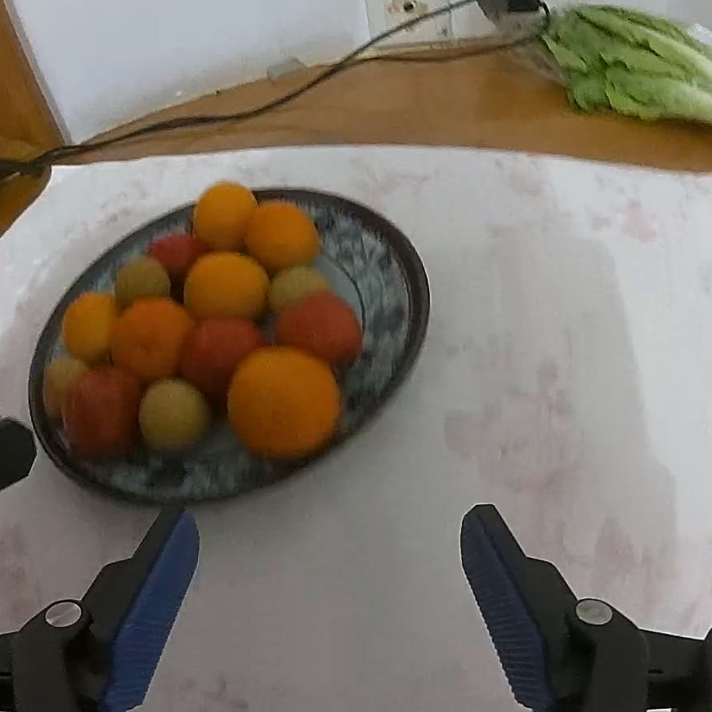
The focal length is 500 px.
To give the large orange @ (284, 400) more sideways clearance from the wall sockets, which way should the large orange @ (284, 400) be slid in the image, left or right?
a) right
b) left
b)

Would choosing the wall sockets be an error if the request was for whichever of the wall sockets and the large orange @ (284, 400) is further left in the image?
a) yes
b) no
a)

Suppose a radar at the camera lens pinged once. Would the echo off the large orange @ (284, 400) arrive after the echo off the wall sockets?
a) yes
b) no
b)

